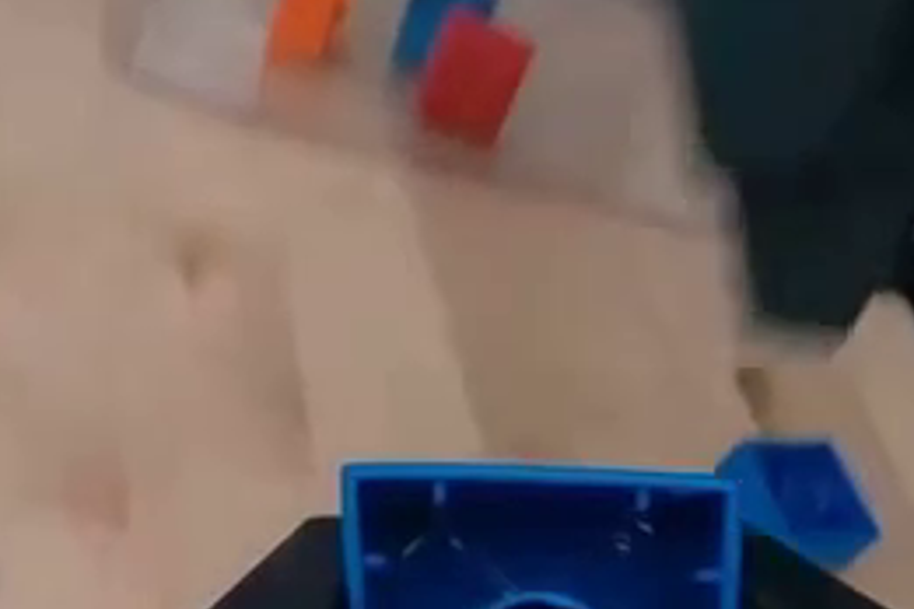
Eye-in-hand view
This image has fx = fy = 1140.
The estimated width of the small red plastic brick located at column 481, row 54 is 3.1cm.
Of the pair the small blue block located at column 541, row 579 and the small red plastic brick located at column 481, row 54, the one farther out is the small red plastic brick.
